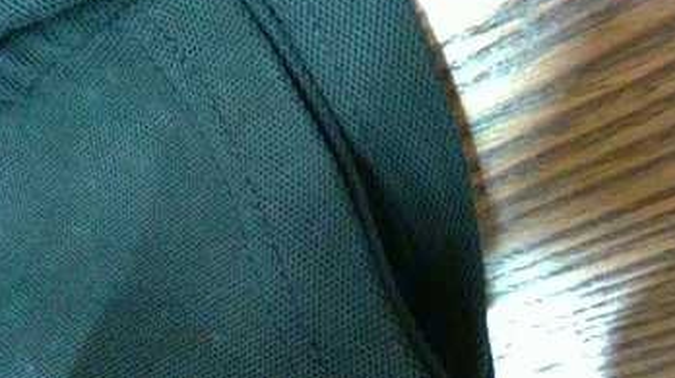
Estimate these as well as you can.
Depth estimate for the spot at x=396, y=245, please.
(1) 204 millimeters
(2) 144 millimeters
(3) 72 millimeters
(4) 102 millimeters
(4)
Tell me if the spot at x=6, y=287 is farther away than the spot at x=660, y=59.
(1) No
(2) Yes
(2)
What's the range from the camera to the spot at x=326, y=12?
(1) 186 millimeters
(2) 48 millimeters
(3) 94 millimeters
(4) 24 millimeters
(3)
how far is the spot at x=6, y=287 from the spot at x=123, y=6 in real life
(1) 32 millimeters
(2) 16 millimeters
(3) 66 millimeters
(3)
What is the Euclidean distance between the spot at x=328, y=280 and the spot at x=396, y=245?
12 millimeters
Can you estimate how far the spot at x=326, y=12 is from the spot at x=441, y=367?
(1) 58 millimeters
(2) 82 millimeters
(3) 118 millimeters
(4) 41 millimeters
(1)
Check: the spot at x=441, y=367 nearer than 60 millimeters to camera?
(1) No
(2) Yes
(1)
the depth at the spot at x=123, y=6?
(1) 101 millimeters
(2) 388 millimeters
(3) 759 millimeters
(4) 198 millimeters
(1)
